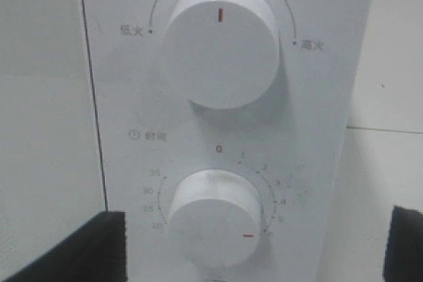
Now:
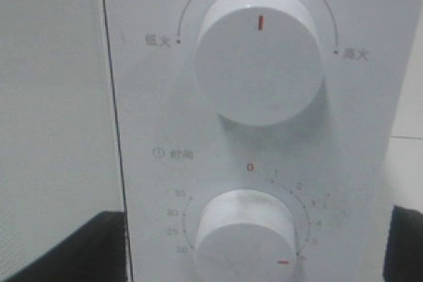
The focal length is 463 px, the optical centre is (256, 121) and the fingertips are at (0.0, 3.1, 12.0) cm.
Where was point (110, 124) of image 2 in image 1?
[89, 108]
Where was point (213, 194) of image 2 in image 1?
[185, 174]
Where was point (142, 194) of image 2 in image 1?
[120, 174]
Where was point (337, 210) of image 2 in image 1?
[301, 190]
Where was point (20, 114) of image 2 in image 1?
[8, 101]
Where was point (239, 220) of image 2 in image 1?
[207, 196]
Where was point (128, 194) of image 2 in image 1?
[107, 172]
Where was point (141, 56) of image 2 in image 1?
[117, 44]
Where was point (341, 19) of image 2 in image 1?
[298, 12]
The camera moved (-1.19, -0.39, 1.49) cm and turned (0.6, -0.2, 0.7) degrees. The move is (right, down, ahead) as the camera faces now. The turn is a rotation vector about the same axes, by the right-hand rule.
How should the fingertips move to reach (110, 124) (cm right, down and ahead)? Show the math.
Same point in image 1: (89, 108)
Lens distortion: small
With the camera's turn undone = (89, 108) rotated by (-0.6, 0.2, -0.7) degrees = (91, 115)
Disparity in x = 91 - 110 = -19 px
Pixels from centre = 91 - 256 = -165 px
Depth = (focal length * move right - pixels from centre * move ahead) / disparity = (463 * (-1.19) - (-165) * 1.49) / (-19) = (-550.97 - (-245.85)) / (-19) = -305.12 / (-19) = 16.1 cm
Right of the camera = (x - centre x) * depth / focal length = (110 - 256) * 16.1 / 463 = -5.1 cm
Down from the camera = (y - centre y) * depth / focal length = (124 - 121) * 16.1 / 463 = 0.1 cm
Offset = (right, down, depth) - fingertips = (-5.1, 0.1, 16.1) - (0.0, 3.1, 12.0) = (-5.1, -3.0, 4.1) cm
Between the fingers? no
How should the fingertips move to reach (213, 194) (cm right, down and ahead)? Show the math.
Same point in image 1: (185, 174)
Lens distortion: small
With the camera's turn undone = (185, 174) rotated by (-0.6, 0.2, -0.7) degrees = (187, 180)
Disparity in x = 187 - 213 = -26 px
Pixels from centre = 187 - 256 = -69 px
Depth = (focal length * move right - pixels from centre * move ahead) / disparity = (463 * (-1.19) - (-69) * 1.49) / (-26) = (-550.97 - (-102.81)) / (-26) = -448.16 / (-26) = 17.2 cm
Right of the camera = (x - centre x) * depth / focal length = (213 - 256) * 17.2 / 463 = -1.6 cm
Down from the camera = (y - centre y) * depth / focal length = (194 - 121) * 17.2 / 463 = 2.7 cm
Offset = (right, down, depth) - fingertips = (-1.6, 2.7, 17.2) - (0.0, 3.1, 12.0) = (-1.6, -0.4, 5.2) cm
Between the fingers? no
